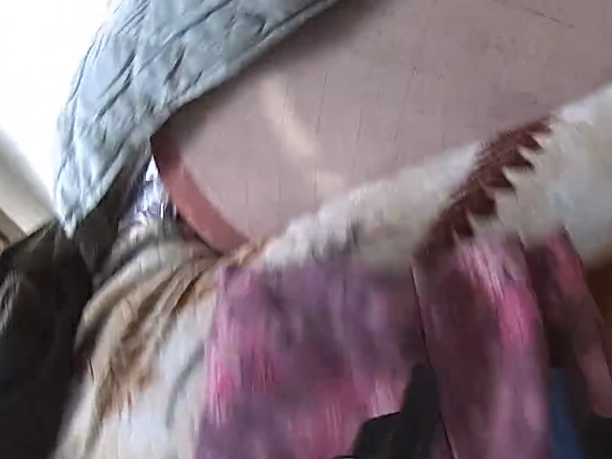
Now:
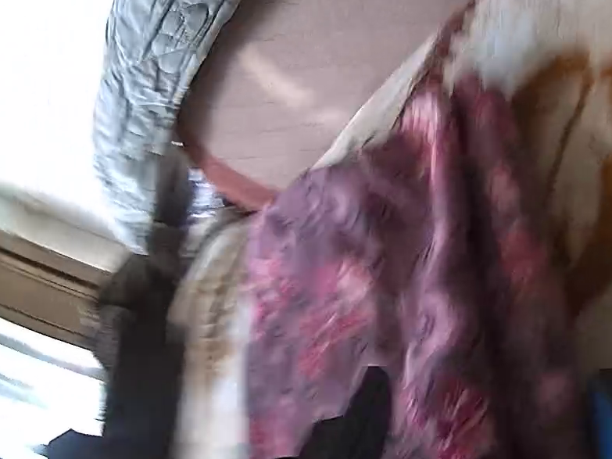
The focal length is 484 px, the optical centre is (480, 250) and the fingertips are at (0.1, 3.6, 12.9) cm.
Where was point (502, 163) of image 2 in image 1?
[600, 349]
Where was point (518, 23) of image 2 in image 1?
[596, 188]
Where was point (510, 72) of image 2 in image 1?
[586, 237]
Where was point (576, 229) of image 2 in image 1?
out of view
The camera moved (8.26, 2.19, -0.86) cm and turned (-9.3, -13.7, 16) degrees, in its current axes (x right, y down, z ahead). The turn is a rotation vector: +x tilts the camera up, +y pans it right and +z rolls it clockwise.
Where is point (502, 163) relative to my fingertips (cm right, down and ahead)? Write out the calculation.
Match in image 1: (600, 349)
Lens distortion: small
Without the rotation = (600, 349) rotated by (9.3, 13.7, -16) degrees = (743, 219)
Shift in x = 743 - 502 = 241 px
Pixels from centre = 743 - 480 = 263 px
Depth = (focal length * move right - pixels from centre * move ahead) / shift = (484 * 8.26 - 263 * (-0.86)) / 241 = (3997.84 - (-226.18)) / 241 = 4224.02 / 241 = 17.5 cm
Right of the camera = (x - centre x) * depth / focal length = (502 - 480) * 17.5 / 484 = 0.8 cm
Down from the camera = (y - centre y) * depth / focal length = (163 - 250) * 17.5 / 484 = -3.1 cm
From the fingertips = (right, down, depth) - fingertips = (0.8, -3.1, 17.5) - (0.1, 3.6, 12.9) = (0.7, -6.7, 4.6) cm
If I closed now, would that point be between the fingertips? no
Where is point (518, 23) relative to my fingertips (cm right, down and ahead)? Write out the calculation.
Match in image 1: (596, 188)
Lens distortion: large, but it mostly cancels out here
Without the rotation = (596, 188) rotated by (9.3, 13.7, -16) degrees = (698, 45)
Shift in x = 698 - 518 = 180 px
Pixels from centre = 698 - 480 = 218 px
Depth = (focal length * move right - pixels from centre * move ahead) / shift = (484 * 8.26 - 218 * (-0.86)) / 180 = (3997.84 - (-187.48)) / 180 = 4185.32 / 180 = 23.3 cm
Right of the camera ~ 2.0 cm
Down from the camera ~ -11.8 cm
From the fingertips = (right, down, depth) - fingertips = (2.0, -11.8, 23.3) - (0.1, 3.6, 12.9) = (1.9, -15.4, 10.4) cm
If I closed now, would that point be between the fingertips? no
